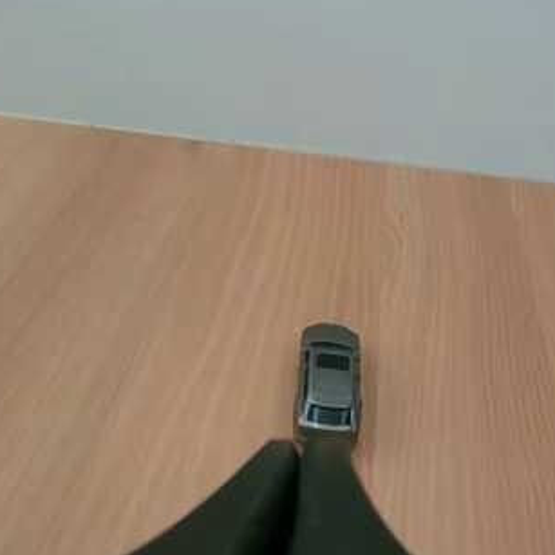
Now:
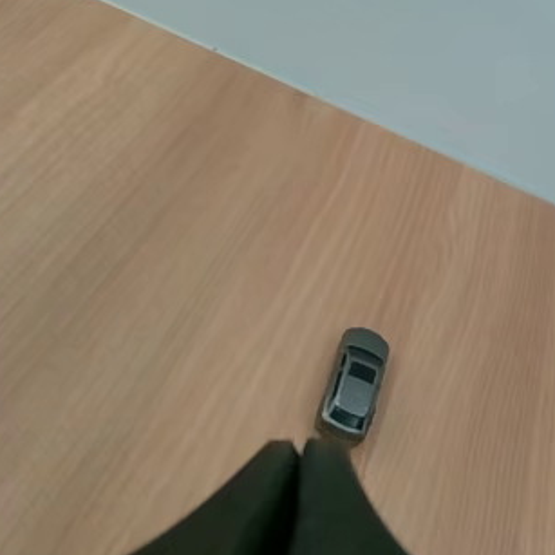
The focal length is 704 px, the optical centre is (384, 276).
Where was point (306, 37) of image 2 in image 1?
[181, 78]
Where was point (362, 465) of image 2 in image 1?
[365, 469]
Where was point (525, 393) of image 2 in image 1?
[530, 348]
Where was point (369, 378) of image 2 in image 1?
[343, 366]
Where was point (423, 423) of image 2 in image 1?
[425, 407]
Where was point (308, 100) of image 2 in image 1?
[203, 145]
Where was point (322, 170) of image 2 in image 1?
[235, 200]
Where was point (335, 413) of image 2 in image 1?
[312, 411]
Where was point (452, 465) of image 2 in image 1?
[474, 441]
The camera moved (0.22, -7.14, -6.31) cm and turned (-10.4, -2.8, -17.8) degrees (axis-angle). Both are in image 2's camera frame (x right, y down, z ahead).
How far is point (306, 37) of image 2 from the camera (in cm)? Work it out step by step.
In image 1: (181, 78)
Lens distortion: small
Corrected for the turn = (181, 78) rotated by (10.4, 2.8, 17.8) degrees = (298, -117)
Parallax in y = -117 - 37 = -154 px
Pixels from centre = -117 - 276 = -393 px
Depth = (focal length * move down - pixels from centre * move ahead) / parallax = (704 * (-7.14) - (-393) * (-6.31)) / (-154) = (-5026.56 - 2479.83) / (-154) = -7506.39 / (-154) = 48.7 cm
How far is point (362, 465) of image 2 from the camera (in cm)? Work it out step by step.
In image 1: (365, 469)
Lens distortion: small
Corrected for the turn = (365, 469) rotated by (10.4, 2.8, 17.8) degrees = (362, 329)
Parallax in y = 329 - 465 = -136 px
Pixels from centre = 329 - 276 = 53 px
Depth = (focal length * move down - pixels from centre * move ahead) / parallax = (704 * (-7.14) - 53 * (-6.31)) / (-136) = (-5026.56 - (-334.43)) / (-136) = -4692.13 / (-136) = 34.5 cm
